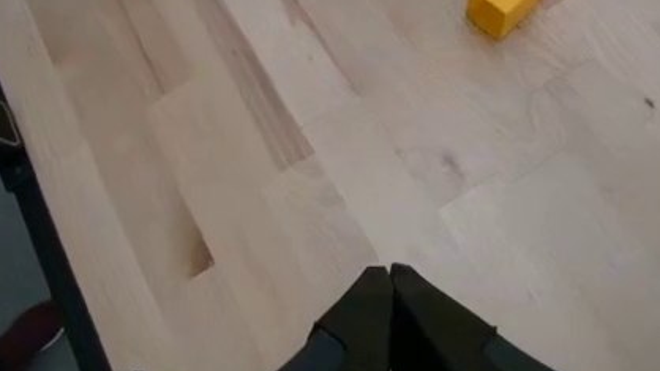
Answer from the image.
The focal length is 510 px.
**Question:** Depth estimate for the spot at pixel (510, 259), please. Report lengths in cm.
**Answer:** 30.8

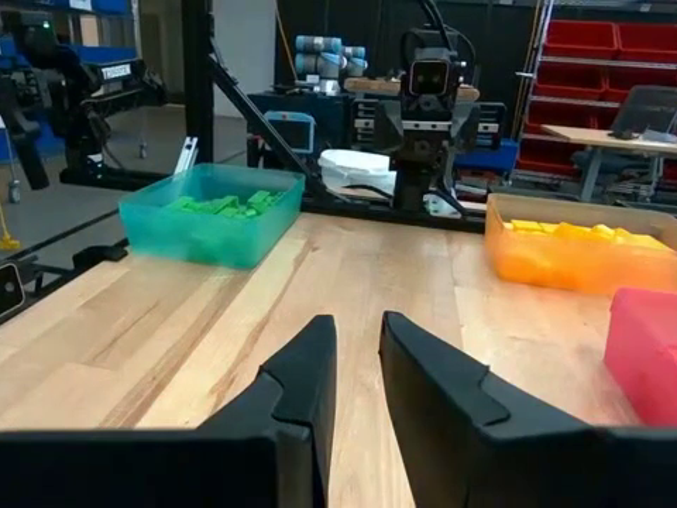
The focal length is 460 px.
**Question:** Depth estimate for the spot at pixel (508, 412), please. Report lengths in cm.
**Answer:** 6.4

